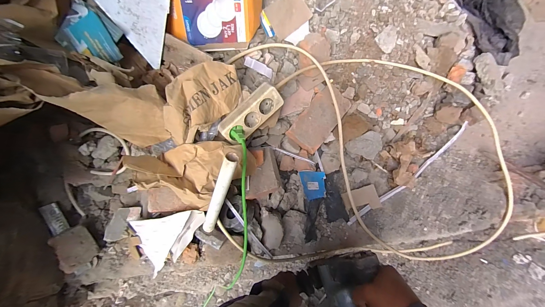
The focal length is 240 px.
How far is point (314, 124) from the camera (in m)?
0.656
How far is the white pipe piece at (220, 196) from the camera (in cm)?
48.4
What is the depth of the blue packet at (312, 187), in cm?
64.6
